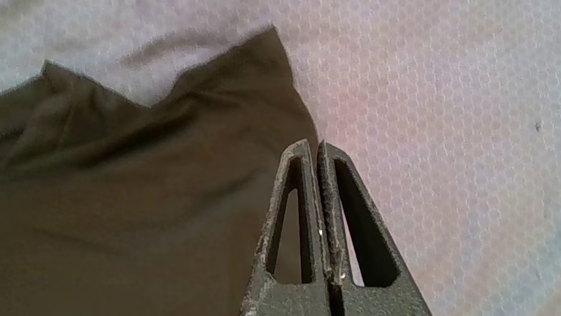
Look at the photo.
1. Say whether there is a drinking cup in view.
No, there isn't one.
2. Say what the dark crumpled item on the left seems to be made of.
Some kind of fabric
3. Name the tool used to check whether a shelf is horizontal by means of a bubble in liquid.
A spirit level
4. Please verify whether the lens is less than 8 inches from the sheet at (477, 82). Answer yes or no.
No.
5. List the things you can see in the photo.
A crumpled dark brown cloth, a pale surface with a small honeycomb pattern, and a dark two-fingered gripper.
